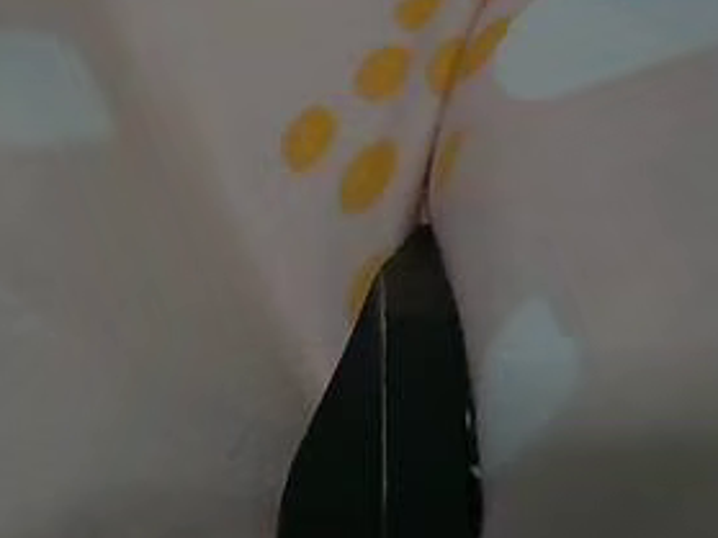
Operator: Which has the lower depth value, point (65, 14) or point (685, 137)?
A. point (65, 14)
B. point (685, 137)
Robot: B.
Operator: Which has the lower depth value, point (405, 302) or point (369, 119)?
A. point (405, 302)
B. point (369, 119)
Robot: A.
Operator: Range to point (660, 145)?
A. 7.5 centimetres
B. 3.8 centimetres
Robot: A.
